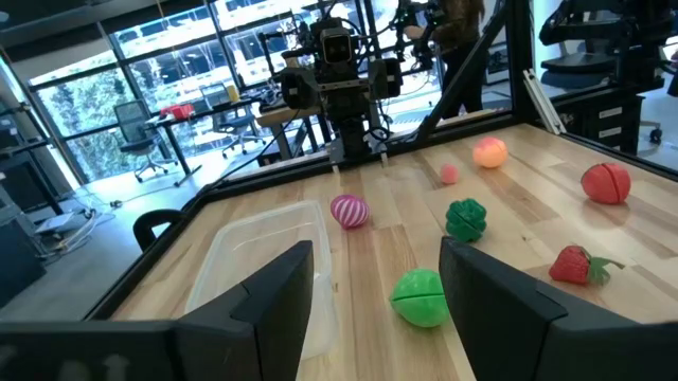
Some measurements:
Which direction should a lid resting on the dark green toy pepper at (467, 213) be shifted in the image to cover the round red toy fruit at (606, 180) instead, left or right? right
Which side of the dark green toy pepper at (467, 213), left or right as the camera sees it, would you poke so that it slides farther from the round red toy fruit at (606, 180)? right
